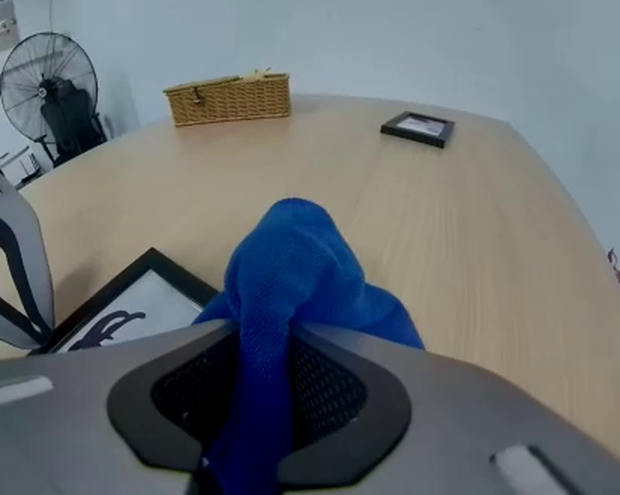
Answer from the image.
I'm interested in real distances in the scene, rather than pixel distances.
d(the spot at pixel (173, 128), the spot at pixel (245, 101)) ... 0.211 meters
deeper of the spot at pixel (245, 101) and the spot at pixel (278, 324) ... The spot at pixel (245, 101)
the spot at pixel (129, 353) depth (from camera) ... 0.058 meters
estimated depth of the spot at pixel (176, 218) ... 0.207 meters
